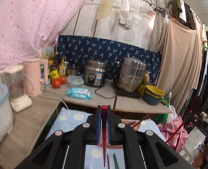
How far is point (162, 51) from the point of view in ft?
3.247

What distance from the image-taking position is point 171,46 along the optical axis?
89.4cm

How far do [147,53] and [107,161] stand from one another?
124.6 centimetres

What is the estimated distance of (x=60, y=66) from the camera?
0.911 meters

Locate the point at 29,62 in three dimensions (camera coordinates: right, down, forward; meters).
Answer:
(-0.449, -0.131, 0.395)

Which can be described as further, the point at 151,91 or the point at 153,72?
the point at 153,72

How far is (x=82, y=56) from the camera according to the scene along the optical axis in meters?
1.090

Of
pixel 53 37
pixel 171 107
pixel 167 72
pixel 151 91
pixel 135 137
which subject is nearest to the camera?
pixel 135 137

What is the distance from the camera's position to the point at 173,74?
40.24 inches

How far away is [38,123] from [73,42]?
39.26 inches

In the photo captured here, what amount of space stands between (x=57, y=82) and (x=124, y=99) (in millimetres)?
628

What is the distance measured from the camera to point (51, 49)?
94.0 centimetres

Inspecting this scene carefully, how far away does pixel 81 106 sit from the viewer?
645 millimetres

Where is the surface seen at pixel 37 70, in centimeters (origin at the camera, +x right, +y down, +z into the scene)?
(-42.1, -8.9, 45.7)

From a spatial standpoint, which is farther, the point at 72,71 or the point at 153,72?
the point at 153,72

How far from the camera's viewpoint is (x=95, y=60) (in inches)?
34.24

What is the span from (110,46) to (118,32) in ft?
0.922

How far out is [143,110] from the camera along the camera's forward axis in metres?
0.697

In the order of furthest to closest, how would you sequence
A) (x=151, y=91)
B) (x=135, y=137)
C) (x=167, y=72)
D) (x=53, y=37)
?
(x=167, y=72) > (x=53, y=37) > (x=151, y=91) > (x=135, y=137)

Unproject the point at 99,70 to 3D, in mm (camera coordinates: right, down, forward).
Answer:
(-47, -136, 861)

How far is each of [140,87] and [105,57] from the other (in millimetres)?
561

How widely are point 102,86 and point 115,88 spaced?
0.149 meters
